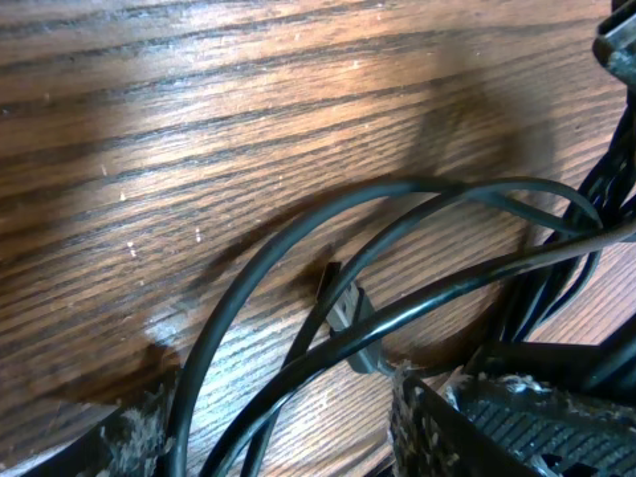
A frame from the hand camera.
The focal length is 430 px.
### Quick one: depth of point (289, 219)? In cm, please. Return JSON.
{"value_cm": 9.6}

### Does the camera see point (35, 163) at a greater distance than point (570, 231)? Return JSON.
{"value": false}

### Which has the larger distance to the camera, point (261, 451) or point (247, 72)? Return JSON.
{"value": "point (261, 451)"}

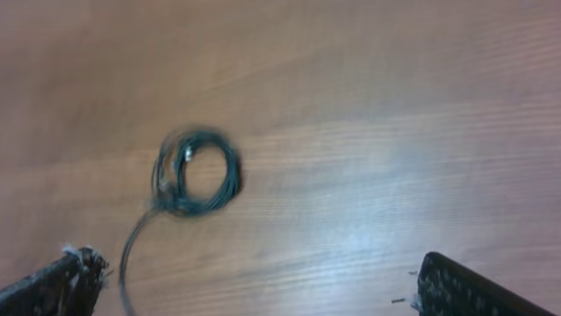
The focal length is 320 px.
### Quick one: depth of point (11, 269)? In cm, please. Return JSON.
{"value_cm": 52.1}

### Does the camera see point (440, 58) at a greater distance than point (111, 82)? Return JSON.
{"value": false}

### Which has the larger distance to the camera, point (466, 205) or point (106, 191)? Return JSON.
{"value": "point (106, 191)"}

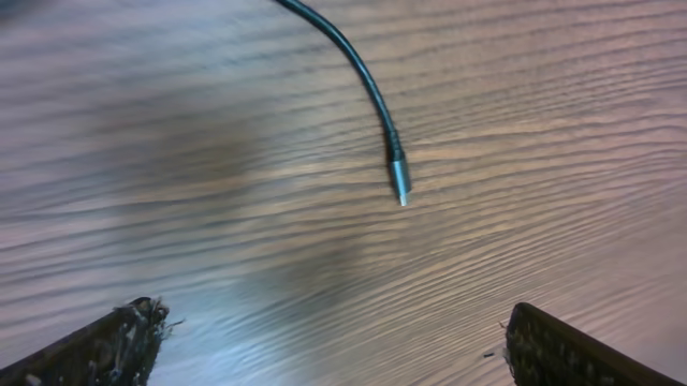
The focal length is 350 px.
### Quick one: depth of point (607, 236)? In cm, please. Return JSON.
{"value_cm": 28.0}

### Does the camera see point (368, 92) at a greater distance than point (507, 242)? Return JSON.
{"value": false}

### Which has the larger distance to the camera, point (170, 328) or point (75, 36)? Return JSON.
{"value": "point (170, 328)"}

